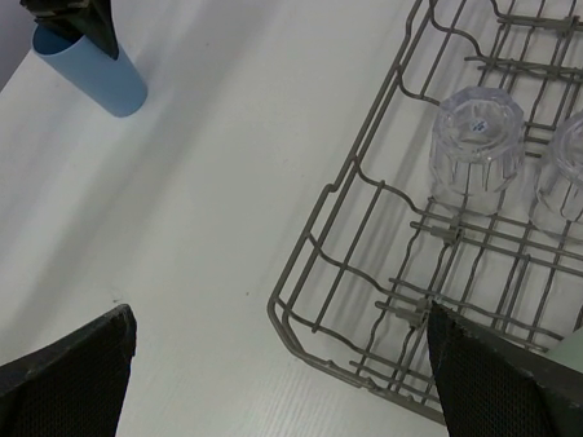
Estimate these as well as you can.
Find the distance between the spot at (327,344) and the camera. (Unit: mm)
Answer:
around 447 millimetres
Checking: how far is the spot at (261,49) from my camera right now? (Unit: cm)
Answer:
around 63.7 centimetres
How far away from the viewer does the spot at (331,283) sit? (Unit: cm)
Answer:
around 47.2 centimetres
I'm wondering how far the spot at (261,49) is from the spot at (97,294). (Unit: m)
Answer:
around 0.353 metres
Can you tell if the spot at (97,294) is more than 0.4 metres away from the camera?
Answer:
yes
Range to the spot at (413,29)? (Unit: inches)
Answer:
around 22.7 inches
